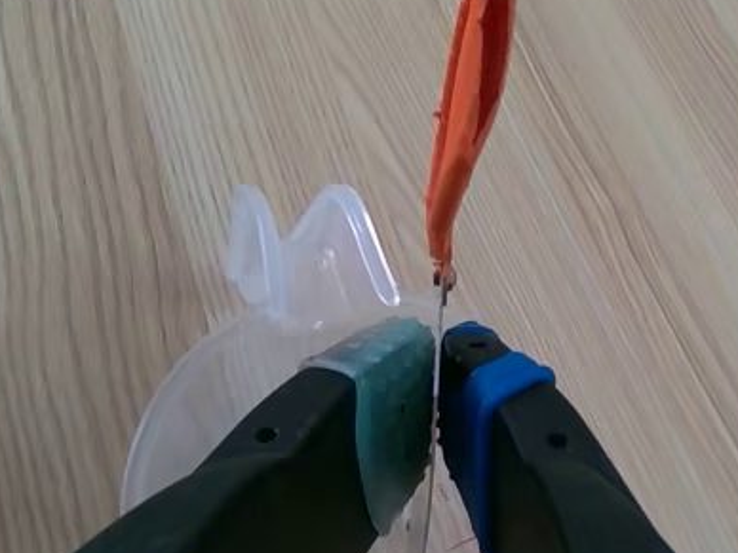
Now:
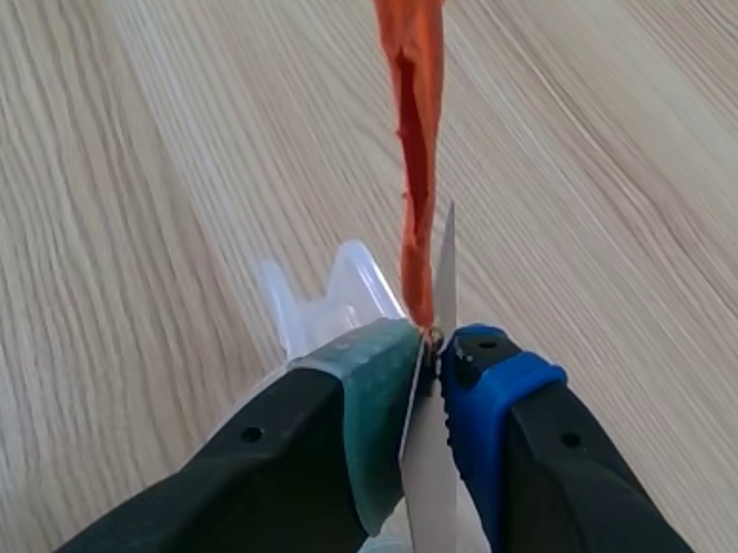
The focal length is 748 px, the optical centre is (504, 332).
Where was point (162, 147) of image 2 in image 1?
[120, 35]
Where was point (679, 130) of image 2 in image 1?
[649, 139]
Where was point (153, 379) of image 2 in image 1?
[76, 284]
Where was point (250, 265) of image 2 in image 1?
[200, 183]
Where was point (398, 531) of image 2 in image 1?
hidden
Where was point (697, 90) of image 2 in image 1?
[670, 103]
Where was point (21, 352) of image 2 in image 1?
out of view
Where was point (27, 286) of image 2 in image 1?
out of view
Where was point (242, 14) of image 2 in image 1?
out of view
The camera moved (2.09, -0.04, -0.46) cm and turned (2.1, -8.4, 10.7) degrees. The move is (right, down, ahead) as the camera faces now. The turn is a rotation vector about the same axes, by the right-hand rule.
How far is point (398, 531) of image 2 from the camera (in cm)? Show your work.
In image 1: hidden, so can't triangulate
Depth ≈ 23.7 cm
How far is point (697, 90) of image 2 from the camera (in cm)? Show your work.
In image 1: (670, 103)
Lens distortion: small
With the camera's turn undone = (670, 103) rotated by (-2.1, 8.4, -10.7) degrees = (741, 86)
Shift in x = 741 - 697 = 44 px
Pixels from centre = 741 - 504 = 237 px
Depth = (focal length × move right - pixels from centre × move ahead) / shift = (748 × 2.09 - 237 × (-0.46)) / 44 = (1563.32 - (-109.02)) / 44 = 1672.34 / 44 = 38.0 cm
